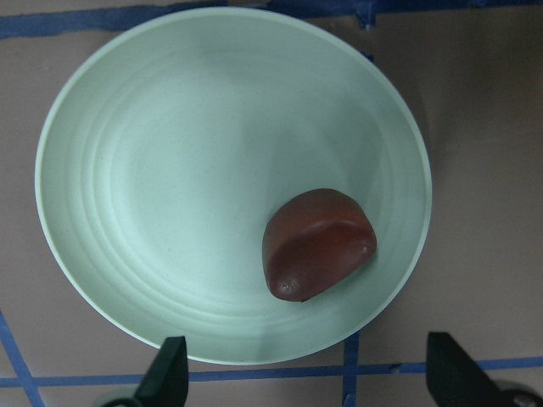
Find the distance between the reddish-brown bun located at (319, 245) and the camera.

0.193 m.

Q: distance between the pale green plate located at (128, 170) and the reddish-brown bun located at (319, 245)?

0.111 m.

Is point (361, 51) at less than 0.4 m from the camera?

Yes.

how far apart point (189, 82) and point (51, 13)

0.071 m.

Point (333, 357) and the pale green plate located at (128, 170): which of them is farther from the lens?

Point (333, 357).

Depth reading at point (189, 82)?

0.193 m.

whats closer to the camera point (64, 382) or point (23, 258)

Point (23, 258).

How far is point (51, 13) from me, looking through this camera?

0.184 m.

